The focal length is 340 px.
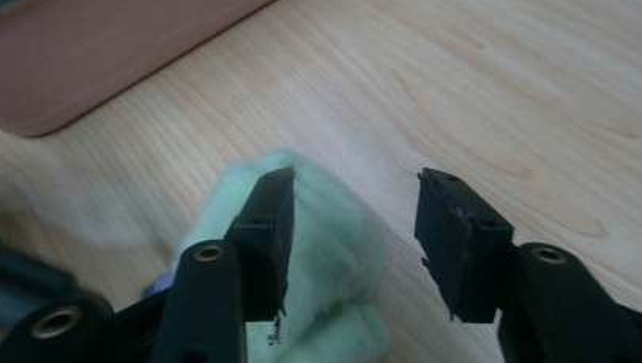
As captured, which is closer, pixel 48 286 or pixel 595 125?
pixel 48 286

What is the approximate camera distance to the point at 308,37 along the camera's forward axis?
0.237 metres

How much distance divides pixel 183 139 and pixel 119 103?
56 millimetres

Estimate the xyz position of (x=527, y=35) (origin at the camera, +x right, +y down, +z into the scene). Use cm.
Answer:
(13.8, -9.7, 22.6)

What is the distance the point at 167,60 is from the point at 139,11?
39 mm

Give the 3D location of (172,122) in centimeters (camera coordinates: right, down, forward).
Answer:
(-9.0, -3.6, 20.9)

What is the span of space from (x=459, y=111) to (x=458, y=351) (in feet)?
0.423

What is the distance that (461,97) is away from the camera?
0.675 ft

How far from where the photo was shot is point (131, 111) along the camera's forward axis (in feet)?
0.706

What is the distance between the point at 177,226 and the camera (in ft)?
0.585

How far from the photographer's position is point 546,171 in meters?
0.180

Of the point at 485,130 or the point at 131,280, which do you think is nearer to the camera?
the point at 131,280

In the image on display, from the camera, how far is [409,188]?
0.591 ft

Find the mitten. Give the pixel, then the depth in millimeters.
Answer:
(328,229), 139 millimeters

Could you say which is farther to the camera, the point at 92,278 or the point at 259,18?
the point at 259,18

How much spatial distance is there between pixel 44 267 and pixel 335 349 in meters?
0.087

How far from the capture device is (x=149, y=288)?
16.2cm

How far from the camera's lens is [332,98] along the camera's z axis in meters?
0.211
